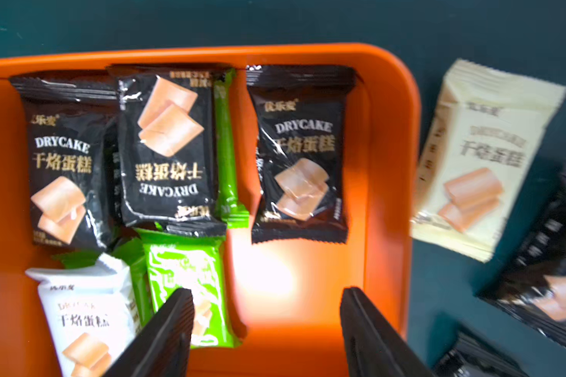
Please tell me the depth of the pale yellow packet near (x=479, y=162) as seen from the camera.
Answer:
13.0 cm
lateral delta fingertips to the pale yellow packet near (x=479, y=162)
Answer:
10.7 cm to the right
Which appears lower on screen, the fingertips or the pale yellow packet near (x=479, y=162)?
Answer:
the fingertips
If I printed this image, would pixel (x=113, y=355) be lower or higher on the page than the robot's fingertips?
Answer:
lower
